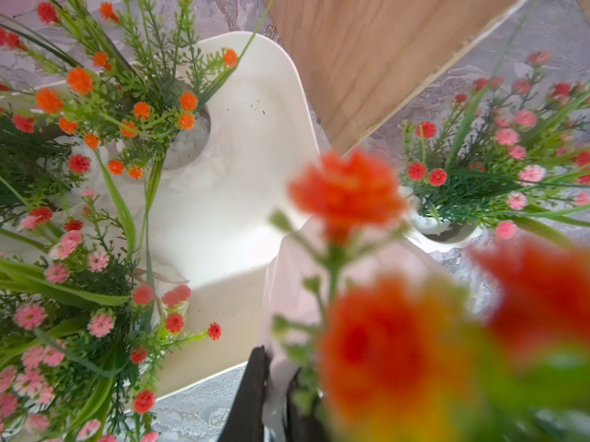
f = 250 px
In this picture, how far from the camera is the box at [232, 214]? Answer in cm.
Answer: 27.4
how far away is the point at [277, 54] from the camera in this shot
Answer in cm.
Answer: 21.6
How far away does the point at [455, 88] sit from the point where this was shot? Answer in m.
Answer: 0.323
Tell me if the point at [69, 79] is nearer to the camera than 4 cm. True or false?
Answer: False.
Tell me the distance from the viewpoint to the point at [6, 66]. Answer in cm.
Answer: 24.4
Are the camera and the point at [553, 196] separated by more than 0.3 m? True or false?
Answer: False.
